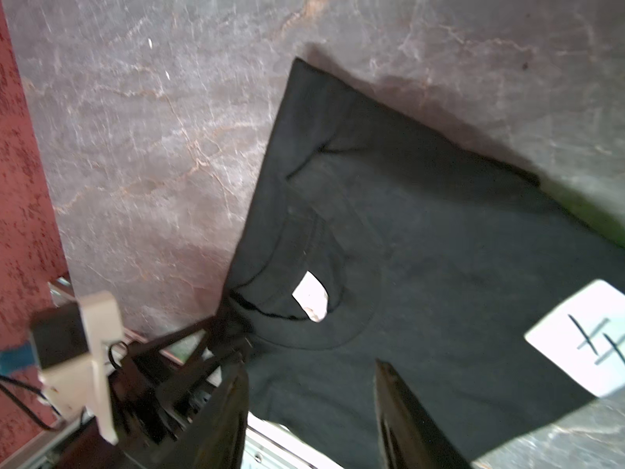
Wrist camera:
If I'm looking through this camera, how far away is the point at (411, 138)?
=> Somewhere near 0.160 meters.
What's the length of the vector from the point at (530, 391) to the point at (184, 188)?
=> About 0.318 meters apart.
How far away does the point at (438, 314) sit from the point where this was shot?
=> It's 0.187 meters away.
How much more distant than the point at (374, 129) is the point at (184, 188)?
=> It's 0.096 meters farther away.
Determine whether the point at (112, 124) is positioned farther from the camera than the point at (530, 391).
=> Yes
